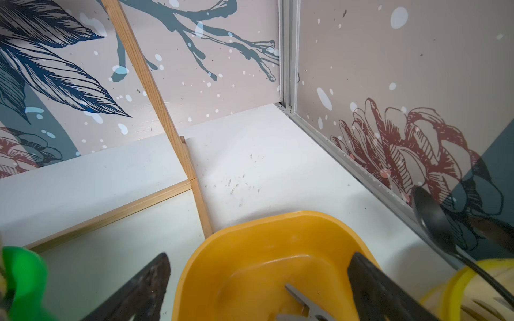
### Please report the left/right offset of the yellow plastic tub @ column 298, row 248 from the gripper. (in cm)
For the yellow plastic tub @ column 298, row 248: 4.6 cm to the right.

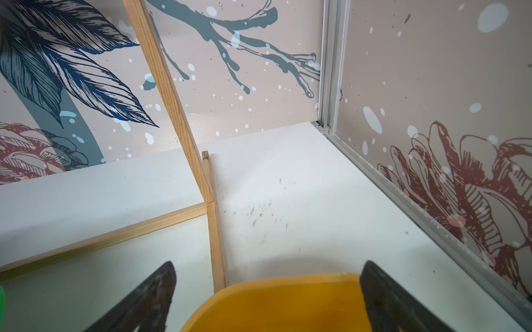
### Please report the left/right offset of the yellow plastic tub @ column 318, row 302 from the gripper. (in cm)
For the yellow plastic tub @ column 318, row 302: 3.9 cm to the right.

